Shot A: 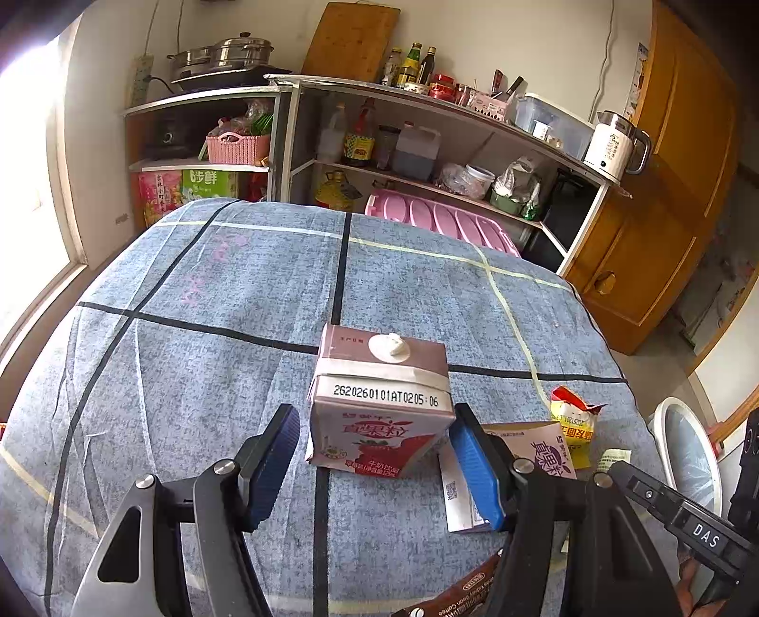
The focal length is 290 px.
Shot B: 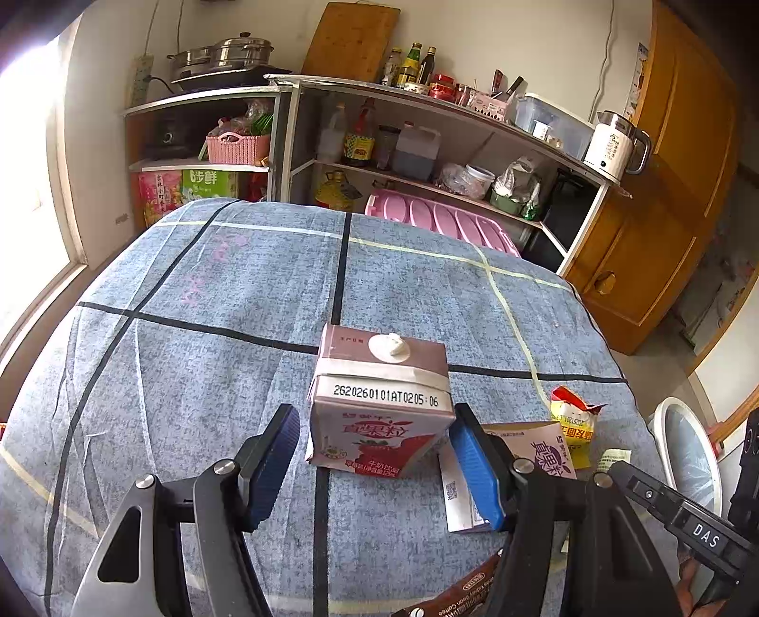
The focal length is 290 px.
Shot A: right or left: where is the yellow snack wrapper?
right
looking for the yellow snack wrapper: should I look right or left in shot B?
right
